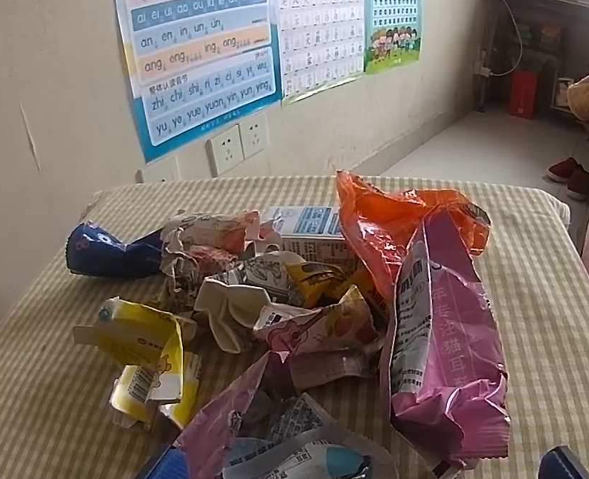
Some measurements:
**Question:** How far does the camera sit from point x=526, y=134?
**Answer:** 1.887 meters

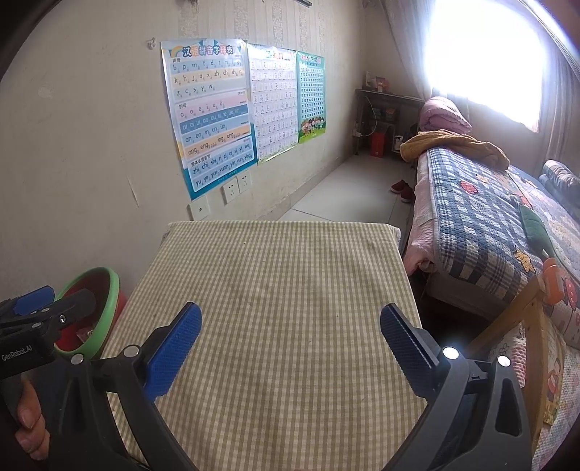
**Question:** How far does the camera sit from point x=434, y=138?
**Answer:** 1.037 meters

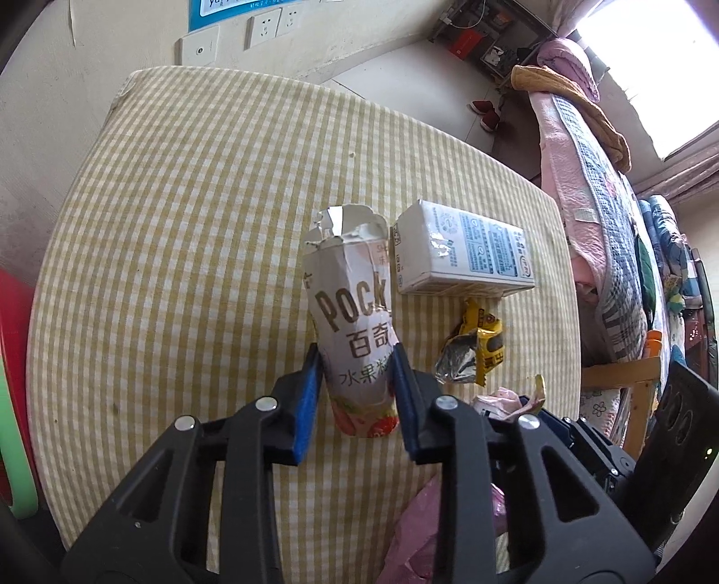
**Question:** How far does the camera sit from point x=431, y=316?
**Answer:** 0.188 meters

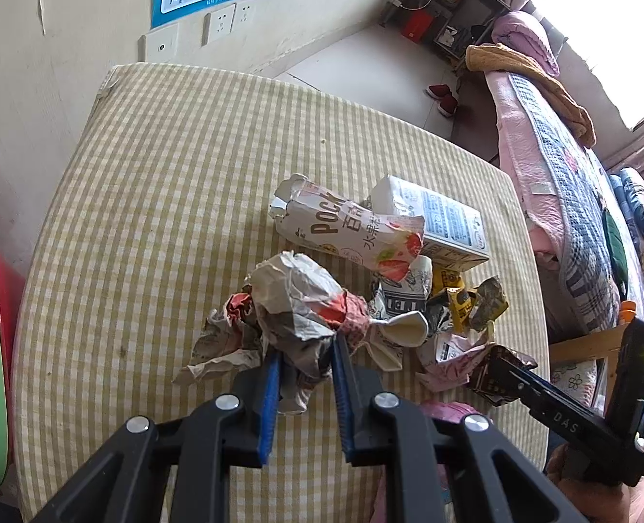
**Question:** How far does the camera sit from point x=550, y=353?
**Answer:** 0.483 meters

